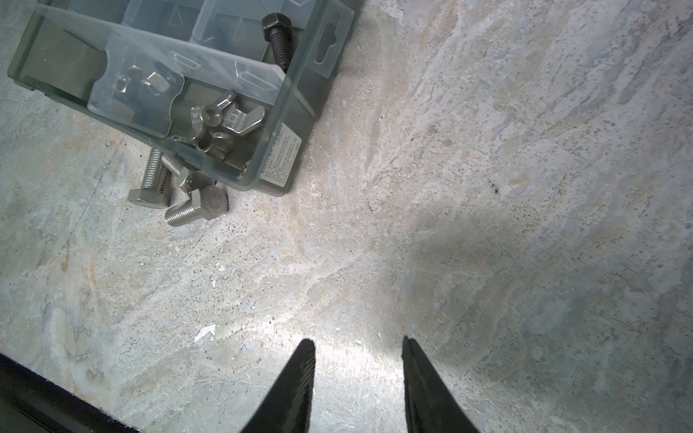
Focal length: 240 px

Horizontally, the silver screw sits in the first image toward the left.
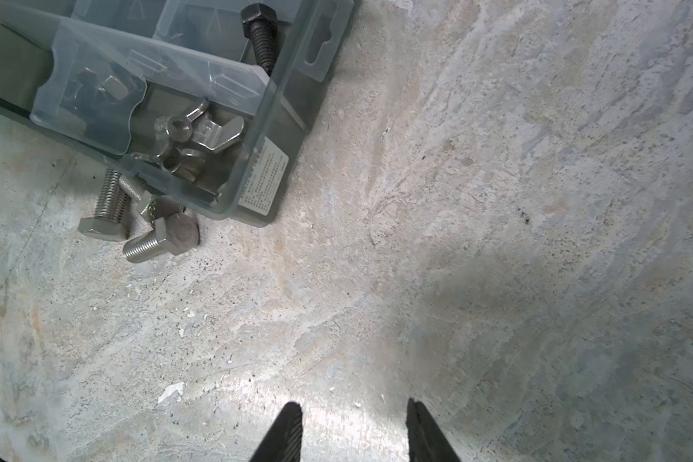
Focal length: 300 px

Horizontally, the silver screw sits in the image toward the left.
